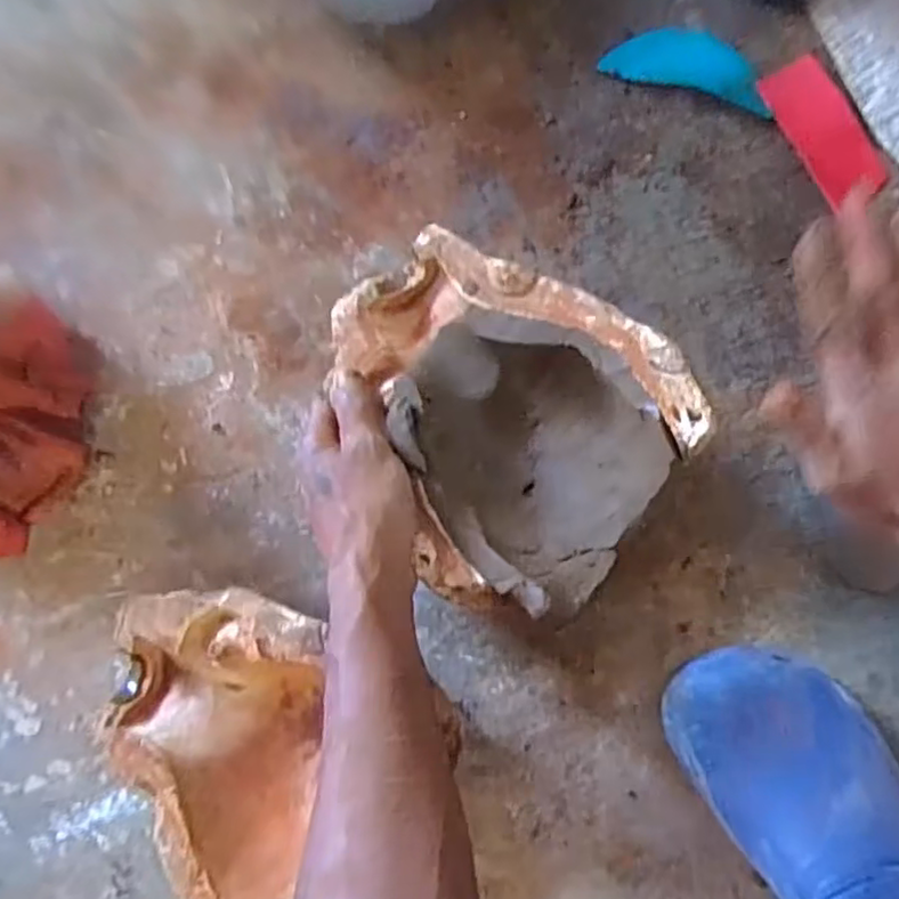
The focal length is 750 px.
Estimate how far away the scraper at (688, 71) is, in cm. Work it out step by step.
Edges: (597, 66), (772, 113)
Physical size ≈ 12.3 cm
Size in the image = √((772 - 597)² + (113 - 66)²) = 181 px
Distance from the camera = focal length × physical size / size in the image = 750 × 12.3 / 181 = 51.0 cm
